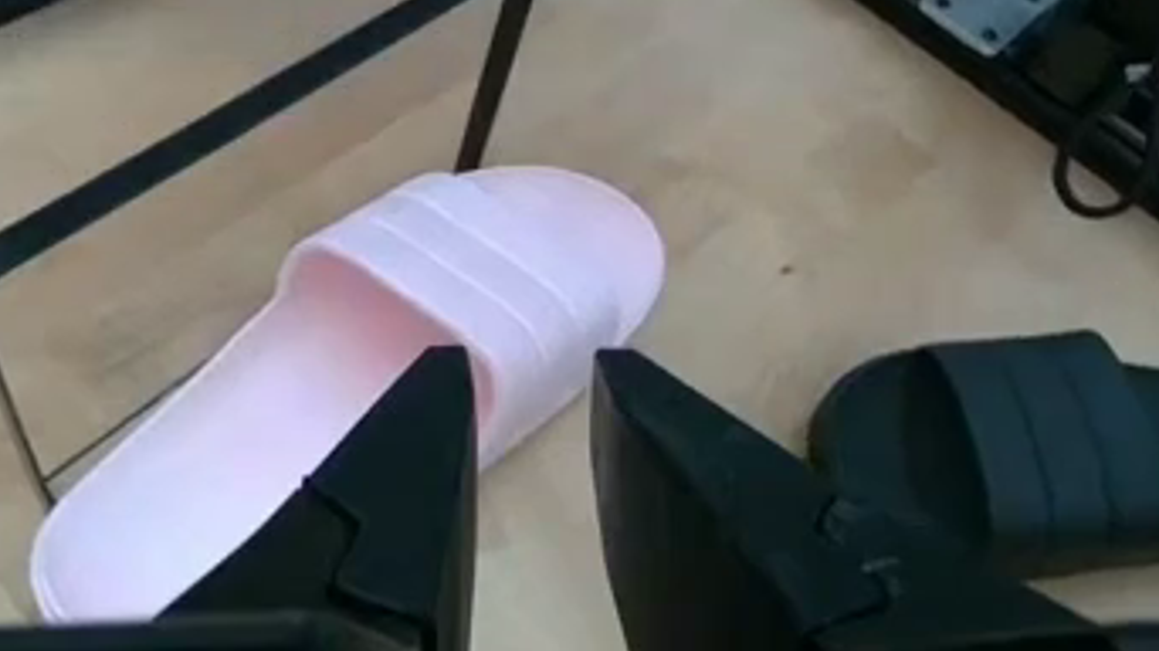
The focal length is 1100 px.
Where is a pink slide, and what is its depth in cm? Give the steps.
Position in the image: (503, 262)
Edges: (31, 557), (643, 214)
Apparent span = √((643 − 31)² + (557 − 214)²) = 702 px
Real span ≈ 24.5 cm
Distance from the camera = focal length × real span ÷ apparent span = 1100 × 24.5 ÷ 702 = 38.4 cm
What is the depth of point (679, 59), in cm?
58.9
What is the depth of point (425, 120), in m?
0.53
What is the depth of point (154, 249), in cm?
46.5
